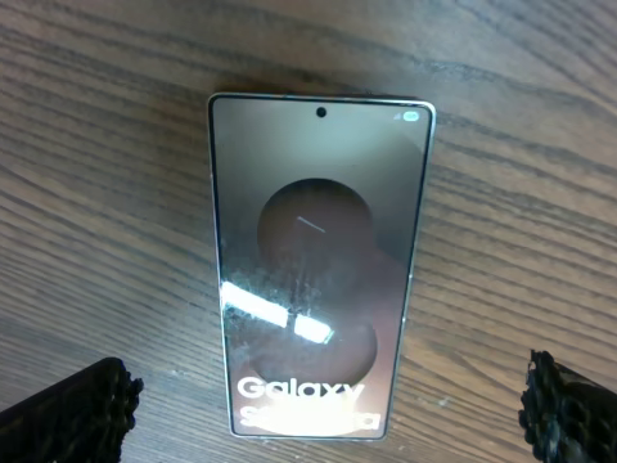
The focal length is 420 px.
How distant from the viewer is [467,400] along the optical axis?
0.207 m

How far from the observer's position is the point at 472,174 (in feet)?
0.524

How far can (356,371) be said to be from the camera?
0.618ft

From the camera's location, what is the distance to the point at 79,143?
0.158 metres

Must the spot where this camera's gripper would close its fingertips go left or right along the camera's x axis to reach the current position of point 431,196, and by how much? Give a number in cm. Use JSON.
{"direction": "right", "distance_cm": 4.4}

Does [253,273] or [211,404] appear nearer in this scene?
[253,273]

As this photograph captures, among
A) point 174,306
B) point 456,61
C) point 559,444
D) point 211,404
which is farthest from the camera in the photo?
point 211,404

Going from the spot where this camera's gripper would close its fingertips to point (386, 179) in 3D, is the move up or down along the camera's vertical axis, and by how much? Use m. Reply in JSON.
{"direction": "up", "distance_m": 0.053}

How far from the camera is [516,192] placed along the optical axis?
162 mm

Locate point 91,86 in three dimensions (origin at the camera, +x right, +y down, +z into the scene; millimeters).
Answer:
(-76, -51, 150)

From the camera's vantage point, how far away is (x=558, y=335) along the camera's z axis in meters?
0.190

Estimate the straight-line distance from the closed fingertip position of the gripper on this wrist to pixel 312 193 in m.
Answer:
0.076

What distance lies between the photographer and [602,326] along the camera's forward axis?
0.188 metres

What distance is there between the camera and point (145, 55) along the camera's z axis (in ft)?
0.477

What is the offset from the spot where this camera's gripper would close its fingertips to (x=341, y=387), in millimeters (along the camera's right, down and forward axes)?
(11, 39, 98)

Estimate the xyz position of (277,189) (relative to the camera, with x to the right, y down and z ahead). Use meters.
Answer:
(-0.011, -0.015, 0.154)

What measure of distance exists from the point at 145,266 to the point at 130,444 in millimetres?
109

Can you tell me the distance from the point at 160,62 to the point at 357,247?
9.7cm

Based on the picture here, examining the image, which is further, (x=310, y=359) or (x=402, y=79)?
(x=310, y=359)

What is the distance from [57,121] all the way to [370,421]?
184 mm

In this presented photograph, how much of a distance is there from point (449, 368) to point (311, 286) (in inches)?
3.35

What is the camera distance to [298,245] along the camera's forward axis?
163 millimetres

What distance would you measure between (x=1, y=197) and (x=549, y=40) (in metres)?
0.211

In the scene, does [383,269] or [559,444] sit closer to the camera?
[559,444]

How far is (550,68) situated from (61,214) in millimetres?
193

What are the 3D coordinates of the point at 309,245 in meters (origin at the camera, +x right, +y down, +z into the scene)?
(0.000, 0.005, 0.163)

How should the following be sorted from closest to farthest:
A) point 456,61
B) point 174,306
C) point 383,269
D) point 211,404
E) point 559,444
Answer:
point 559,444 < point 456,61 < point 383,269 < point 174,306 < point 211,404
